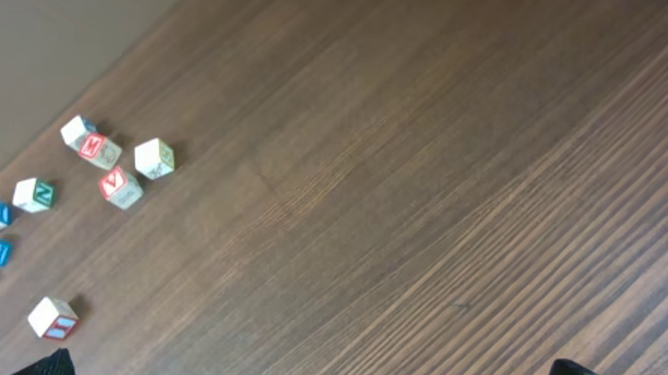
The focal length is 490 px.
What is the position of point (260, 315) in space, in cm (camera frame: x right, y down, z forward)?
(-6.7, 11.6, 43.3)

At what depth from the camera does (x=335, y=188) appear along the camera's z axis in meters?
0.465

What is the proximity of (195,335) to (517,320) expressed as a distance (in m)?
0.280

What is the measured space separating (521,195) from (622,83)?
0.427 ft

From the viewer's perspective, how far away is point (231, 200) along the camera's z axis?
1.636 ft

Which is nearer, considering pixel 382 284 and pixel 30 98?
pixel 382 284

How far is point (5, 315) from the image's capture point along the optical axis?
1.739ft

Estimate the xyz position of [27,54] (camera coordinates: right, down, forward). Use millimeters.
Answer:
(-378, -164, 584)

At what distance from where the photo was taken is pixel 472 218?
0.412 meters

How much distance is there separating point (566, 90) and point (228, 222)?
335mm

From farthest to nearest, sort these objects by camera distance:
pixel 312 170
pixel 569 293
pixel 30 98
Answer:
pixel 30 98, pixel 312 170, pixel 569 293

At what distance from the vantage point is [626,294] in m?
0.354

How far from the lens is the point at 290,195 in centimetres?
47.8

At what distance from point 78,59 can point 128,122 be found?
12.1 cm

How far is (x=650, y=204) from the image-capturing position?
0.375 metres

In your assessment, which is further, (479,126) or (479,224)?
(479,126)

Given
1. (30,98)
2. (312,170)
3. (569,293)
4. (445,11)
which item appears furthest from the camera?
(30,98)

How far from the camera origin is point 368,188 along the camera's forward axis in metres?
0.454

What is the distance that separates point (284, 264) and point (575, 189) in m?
0.253

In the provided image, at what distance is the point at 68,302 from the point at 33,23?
334 millimetres

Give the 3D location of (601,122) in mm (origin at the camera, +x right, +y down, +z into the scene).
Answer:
(220, -54, 414)

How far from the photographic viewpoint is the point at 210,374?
423mm

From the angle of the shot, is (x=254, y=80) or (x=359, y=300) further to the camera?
(x=254, y=80)
